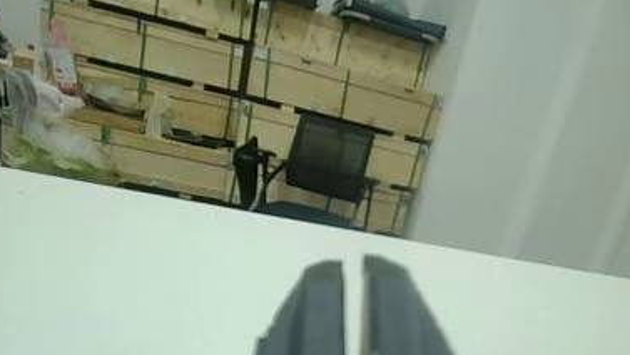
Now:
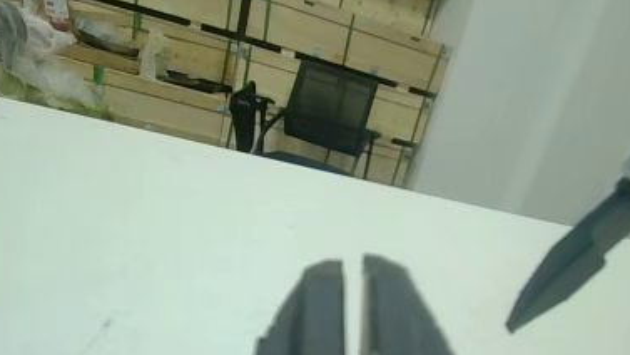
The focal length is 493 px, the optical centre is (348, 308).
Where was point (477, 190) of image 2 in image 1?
[476, 230]
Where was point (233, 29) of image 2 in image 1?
[234, 88]
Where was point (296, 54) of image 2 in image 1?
[295, 109]
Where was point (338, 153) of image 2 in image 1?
[339, 200]
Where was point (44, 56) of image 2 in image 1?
[53, 119]
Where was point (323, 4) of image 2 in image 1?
[319, 61]
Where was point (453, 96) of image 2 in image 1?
[448, 142]
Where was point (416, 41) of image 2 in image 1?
[410, 92]
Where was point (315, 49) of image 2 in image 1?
[313, 104]
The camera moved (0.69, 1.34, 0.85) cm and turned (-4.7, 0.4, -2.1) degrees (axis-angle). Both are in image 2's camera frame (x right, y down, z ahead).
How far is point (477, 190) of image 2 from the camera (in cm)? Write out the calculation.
In image 1: (476, 230)
Lens distortion: small
Without the rotation = (476, 230) rotated by (4.7, -0.4, 2.1) degrees = (478, 193)
Parallax in y = 193 - 190 = 3 px, too small to triangulate
Depth ≈ 278.8 cm
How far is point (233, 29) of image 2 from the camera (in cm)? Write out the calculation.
In image 1: (234, 88)
Lens distortion: small
Without the rotation = (234, 88) rotated by (4.7, -0.4, 2.1) degrees = (235, 33)
Parallax in y = 33 - 29 = 4 px, too small to triangulate
Depth ≈ 252.7 cm
